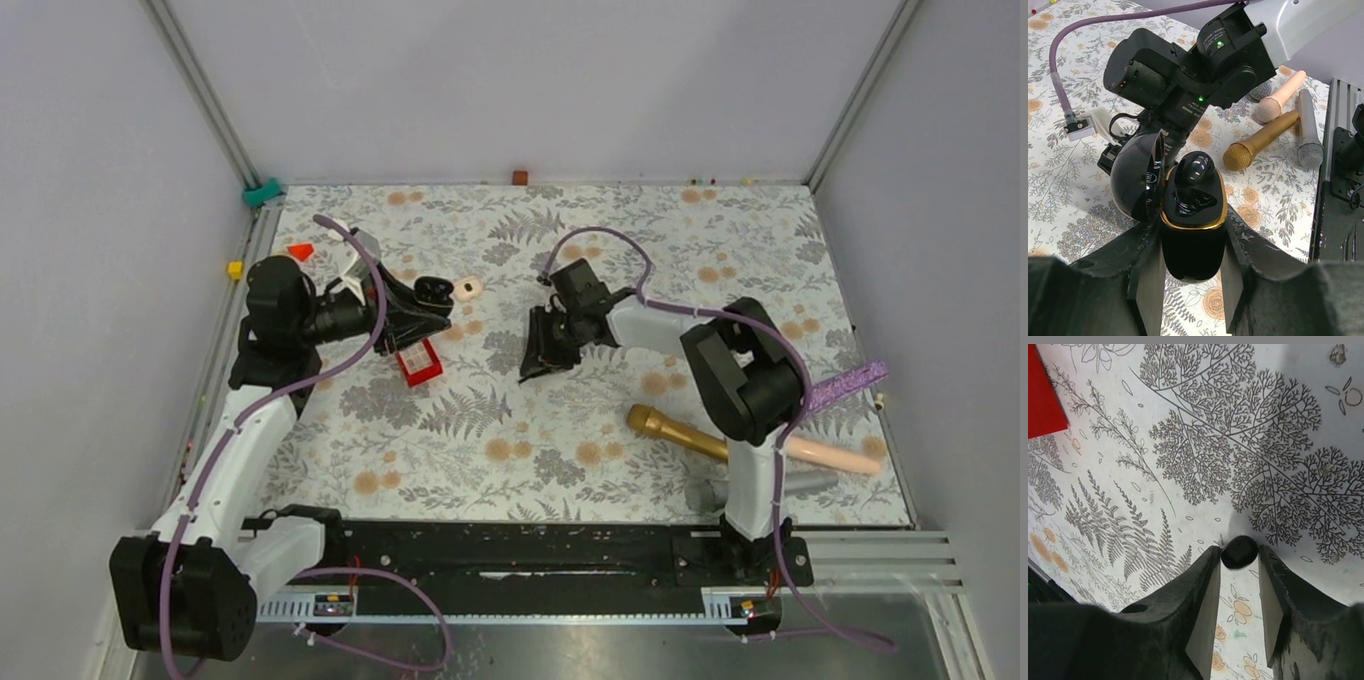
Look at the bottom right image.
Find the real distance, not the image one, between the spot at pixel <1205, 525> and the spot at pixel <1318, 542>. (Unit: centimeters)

around 7 centimeters

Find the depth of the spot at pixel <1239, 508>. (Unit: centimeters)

around 15 centimeters

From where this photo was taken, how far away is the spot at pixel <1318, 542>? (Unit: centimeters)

around 12 centimeters

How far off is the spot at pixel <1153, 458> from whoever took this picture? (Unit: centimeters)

around 17 centimeters

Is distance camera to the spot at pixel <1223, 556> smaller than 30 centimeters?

yes

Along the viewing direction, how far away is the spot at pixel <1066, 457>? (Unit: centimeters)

around 24 centimeters

